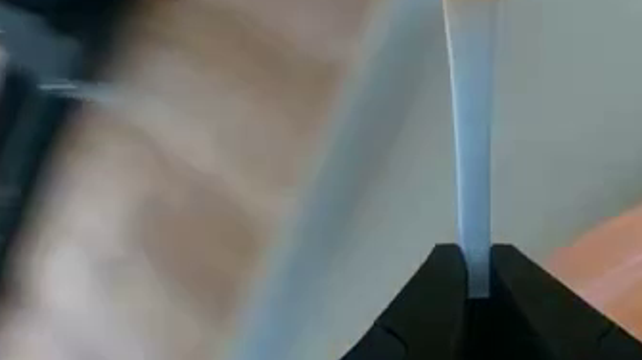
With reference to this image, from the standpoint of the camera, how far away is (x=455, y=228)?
25.3cm

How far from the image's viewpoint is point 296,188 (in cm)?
31.3

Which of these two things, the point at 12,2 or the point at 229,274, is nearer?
the point at 229,274

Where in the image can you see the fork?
(466, 46)

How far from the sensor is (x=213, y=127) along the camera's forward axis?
35.8 cm

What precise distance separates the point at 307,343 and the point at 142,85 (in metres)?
0.201

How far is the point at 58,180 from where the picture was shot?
1.479ft

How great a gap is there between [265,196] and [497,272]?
0.242 metres

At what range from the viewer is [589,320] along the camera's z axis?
0.236 feet

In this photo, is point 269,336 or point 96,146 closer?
point 269,336

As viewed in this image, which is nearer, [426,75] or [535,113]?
[535,113]

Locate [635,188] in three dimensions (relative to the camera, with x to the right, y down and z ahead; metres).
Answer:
(0.113, 0.003, 0.208)

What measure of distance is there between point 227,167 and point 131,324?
0.114 meters

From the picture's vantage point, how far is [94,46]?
16.53 inches

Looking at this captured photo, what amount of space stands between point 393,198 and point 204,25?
17.1 centimetres

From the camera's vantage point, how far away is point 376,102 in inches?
10.69

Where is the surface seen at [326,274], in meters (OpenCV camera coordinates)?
(0.004, 0.044, 0.292)

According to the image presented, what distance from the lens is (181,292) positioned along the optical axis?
35.9 centimetres
